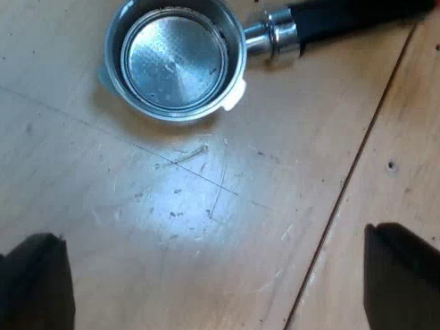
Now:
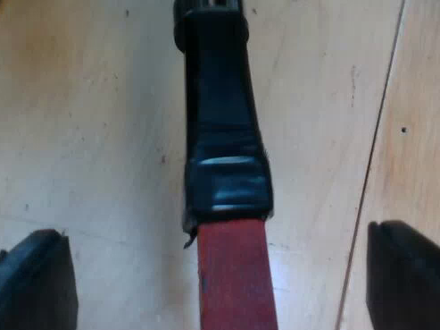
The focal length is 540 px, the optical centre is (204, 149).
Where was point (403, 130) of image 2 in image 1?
[436, 47]
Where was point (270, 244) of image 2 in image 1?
[259, 153]
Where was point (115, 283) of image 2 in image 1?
[73, 168]
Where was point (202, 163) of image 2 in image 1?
moved
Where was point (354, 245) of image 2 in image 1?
[353, 169]
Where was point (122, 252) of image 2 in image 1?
[86, 134]
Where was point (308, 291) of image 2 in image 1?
[292, 211]
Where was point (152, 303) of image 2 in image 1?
[112, 197]
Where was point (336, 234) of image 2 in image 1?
[335, 154]
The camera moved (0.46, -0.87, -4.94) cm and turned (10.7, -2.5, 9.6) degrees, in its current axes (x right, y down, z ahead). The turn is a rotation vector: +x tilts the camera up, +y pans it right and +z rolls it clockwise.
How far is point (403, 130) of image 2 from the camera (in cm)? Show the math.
Same point in image 1: (436, 47)
Lens distortion: small
Corrected for the turn = (436, 47) rotated by (-10.7, 2.5, -9.6) degrees = (446, 109)
Shift in x = 446 − 403 = 43 px
Pixels from centre = 446 − 204 = 242 px
Depth = (focal length × move right − pixels from centre × move ahead) / shift = (540 × 0.46 − 242 × (-4.94)) / 43 = (248.4 − (-1195.48)) / 43 = 1443.88 / 43 = 33.6 cm
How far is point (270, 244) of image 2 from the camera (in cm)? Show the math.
Same point in image 1: (259, 153)
Lens distortion: small
Corrected for the turn = (259, 153) rotated by (-10.7, 2.5, -9.6) degrees = (293, 243)
Shift in x = 293 − 270 = 23 px
Pixels from centre = 293 − 204 = 89 px
Depth = (focal length × move right − pixels from centre × move ahead) / shift = (540 × 0.46 − 89 × (-4.94)) / 23 = (248.4 − (-439.66)) / 23 = 688.06 / 23 = 29.9 cm
